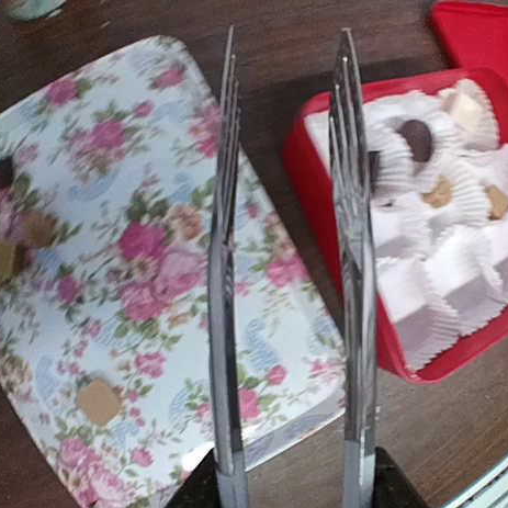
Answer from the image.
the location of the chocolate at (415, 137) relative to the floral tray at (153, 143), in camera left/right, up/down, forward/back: 0.184 m to the right, 0.013 m up and 0.024 m forward
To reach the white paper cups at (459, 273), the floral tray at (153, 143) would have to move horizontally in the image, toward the right.
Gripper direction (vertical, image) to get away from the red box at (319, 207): down.
